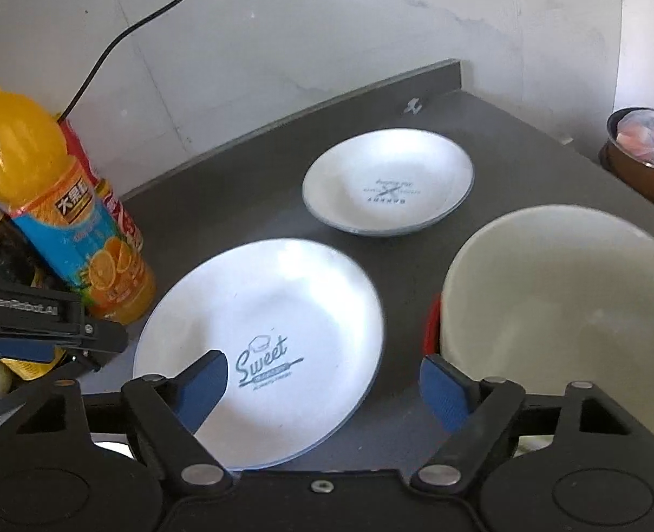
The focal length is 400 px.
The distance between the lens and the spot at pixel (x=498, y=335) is 230 mm.
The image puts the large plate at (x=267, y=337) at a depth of 335 mm.
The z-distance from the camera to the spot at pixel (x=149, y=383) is 88 mm.
